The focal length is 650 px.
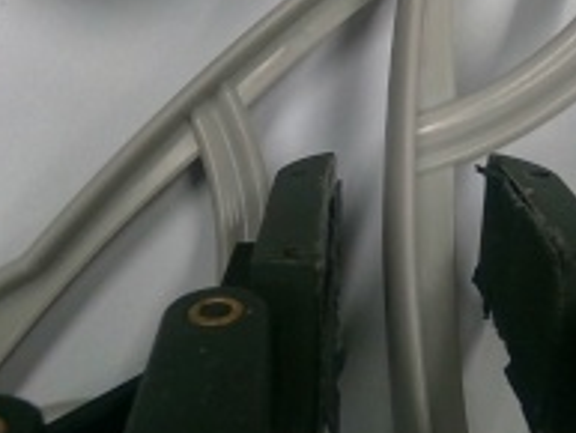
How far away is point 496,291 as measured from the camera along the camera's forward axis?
0.088 m

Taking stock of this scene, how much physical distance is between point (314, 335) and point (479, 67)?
77 millimetres

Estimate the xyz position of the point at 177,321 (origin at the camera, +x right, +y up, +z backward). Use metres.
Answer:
(-0.011, -0.011, -0.069)

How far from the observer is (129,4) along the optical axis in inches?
5.24

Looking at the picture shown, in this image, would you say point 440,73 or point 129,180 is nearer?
point 440,73

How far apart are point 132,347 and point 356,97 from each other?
61mm

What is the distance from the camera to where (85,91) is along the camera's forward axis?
0.129 m

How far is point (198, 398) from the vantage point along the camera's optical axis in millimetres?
59

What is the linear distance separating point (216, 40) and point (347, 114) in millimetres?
31

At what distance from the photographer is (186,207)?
12.1cm

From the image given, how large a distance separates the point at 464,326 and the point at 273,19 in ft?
0.217

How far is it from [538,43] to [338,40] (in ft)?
0.134

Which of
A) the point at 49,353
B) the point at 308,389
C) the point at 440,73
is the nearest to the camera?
the point at 308,389

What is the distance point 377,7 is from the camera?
13.0 cm

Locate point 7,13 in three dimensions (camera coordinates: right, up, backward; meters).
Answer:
(-0.056, 0.041, -0.134)

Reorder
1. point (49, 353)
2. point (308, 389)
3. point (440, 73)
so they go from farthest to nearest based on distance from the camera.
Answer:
point (49, 353), point (440, 73), point (308, 389)

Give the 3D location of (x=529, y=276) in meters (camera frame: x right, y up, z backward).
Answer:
(0.030, -0.007, -0.077)

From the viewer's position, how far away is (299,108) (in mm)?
125

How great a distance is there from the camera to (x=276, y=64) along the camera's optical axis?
0.404 ft

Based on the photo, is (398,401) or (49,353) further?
(49,353)

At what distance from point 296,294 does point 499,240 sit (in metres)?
0.032

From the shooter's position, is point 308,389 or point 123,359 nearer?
point 308,389

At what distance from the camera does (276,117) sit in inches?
4.92
